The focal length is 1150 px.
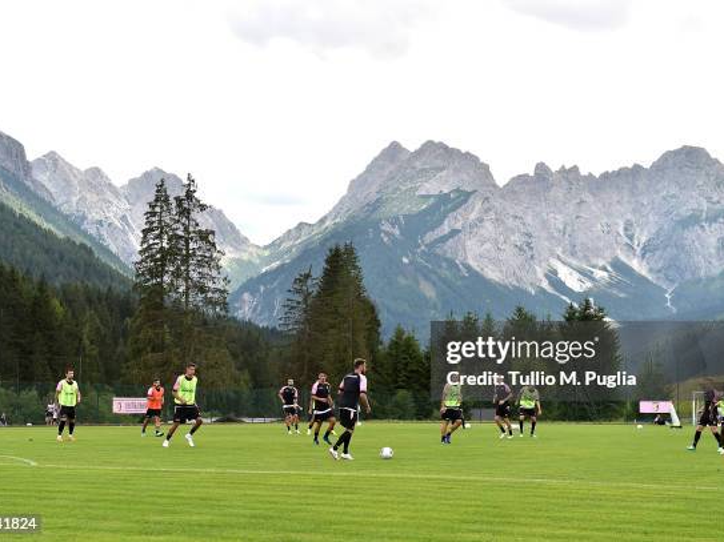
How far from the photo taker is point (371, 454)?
31.2 m

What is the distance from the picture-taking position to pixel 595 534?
45.3ft

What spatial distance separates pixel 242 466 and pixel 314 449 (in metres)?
9.16

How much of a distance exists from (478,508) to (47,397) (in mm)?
65348

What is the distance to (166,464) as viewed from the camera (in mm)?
26029

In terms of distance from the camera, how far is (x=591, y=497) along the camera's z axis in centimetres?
1816

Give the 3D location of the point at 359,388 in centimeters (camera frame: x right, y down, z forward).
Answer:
(-7, 290, 2836)

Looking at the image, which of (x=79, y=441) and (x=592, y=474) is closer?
(x=592, y=474)

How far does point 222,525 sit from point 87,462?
12842 millimetres

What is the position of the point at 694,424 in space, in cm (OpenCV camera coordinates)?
(2271, 1049, 7847)

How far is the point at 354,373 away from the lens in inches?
1127

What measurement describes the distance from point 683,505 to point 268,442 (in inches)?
949

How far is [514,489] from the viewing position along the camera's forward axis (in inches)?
773

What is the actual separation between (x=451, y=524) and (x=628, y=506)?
3.59 metres

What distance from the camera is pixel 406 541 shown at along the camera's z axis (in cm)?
1310

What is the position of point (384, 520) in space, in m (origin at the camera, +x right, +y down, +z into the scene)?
(0.29, 3.25, 14.92)

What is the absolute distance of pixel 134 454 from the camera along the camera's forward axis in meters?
30.5

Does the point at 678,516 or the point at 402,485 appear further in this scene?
the point at 402,485

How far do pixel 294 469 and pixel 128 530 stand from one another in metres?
10.9

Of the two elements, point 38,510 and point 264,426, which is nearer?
point 38,510

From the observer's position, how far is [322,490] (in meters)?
18.8

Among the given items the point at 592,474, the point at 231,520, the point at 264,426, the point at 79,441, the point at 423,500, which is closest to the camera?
the point at 231,520

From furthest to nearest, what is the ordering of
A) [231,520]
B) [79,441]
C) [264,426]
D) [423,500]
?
[264,426], [79,441], [423,500], [231,520]
